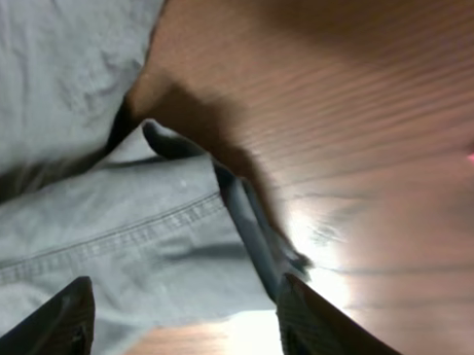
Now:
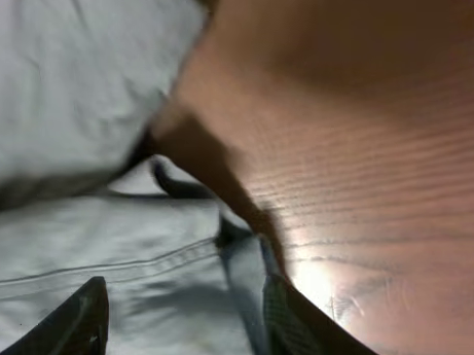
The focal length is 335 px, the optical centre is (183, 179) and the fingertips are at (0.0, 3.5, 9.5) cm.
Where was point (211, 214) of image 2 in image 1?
[206, 168]
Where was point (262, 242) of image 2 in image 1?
[245, 186]
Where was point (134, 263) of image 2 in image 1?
[146, 223]
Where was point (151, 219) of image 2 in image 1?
[152, 182]
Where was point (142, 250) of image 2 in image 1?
[151, 211]
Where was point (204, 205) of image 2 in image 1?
[197, 161]
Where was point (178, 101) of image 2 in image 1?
[152, 67]
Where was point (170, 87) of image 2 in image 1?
[143, 56]
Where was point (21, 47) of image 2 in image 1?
[3, 39]
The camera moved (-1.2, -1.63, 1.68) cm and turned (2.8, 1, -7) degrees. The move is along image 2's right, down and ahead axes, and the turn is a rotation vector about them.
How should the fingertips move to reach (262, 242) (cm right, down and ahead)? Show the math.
Same point in image 1: (245, 186)
Lens distortion: small
Corrected for the turn = (245, 186) rotated by (-2.8, -1, 7) degrees = (237, 209)
Shift in y = 209 - 242 = -33 px
Pixels from centre = 209 - 179 = 30 px
Depth = (focal length · move down - pixels from centre · move ahead) / shift = (335 · (-1.63) - 30 · 1.68) / (-33) = (-546.05 - 50.4) / (-33) = -596.45 / (-33) = 18.1 cm
Right of the camera = (x - centre x) · depth / focal length = (262 - 183) · 18.1 / 335 = 4.3 cm
Down from the camera = (y - centre y) · depth / focal length = (242 - 179) · 18.1 / 335 = 3.4 cm
Offset = (right, down, depth) - fingertips = (4.3, 3.4, 18.1) - (0.0, 3.5, 9.5) = (4.3, -0.1, 8.6) cm
Between the fingers? no
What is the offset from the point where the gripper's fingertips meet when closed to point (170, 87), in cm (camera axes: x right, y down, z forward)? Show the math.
Same point in image 1: (143, 56)
Lens distortion: small
Corrected for the turn = (143, 56) rotated by (-2.8, -1, 7) degrees = (152, 70)
Shift in x = 152 - 170 = -18 px
Pixels from centre = 152 - 183 = -31 px
Depth = (focal length · move right - pixels from centre · move ahead) / shift = (335 · (-1.2) - (-31) · 1.68) / (-18) = (-402 - (-52.08)) / (-18) = -349.92 / (-18) = 19.4 cm
Right of the camera = (x - centre x) · depth / focal length = (170 - 183) · 19.4 / 335 = -0.8 cm
Down from the camera = (y - centre y) · depth / focal length = (87 - 179) · 19.4 / 335 = -5.3 cm
Offset = (right, down, depth) - fingertips = (-0.8, -5.3, 19.4) - (0.0, 3.5, 9.5) = (-0.8, -8.8, 9.9) cm
Between the fingers? no
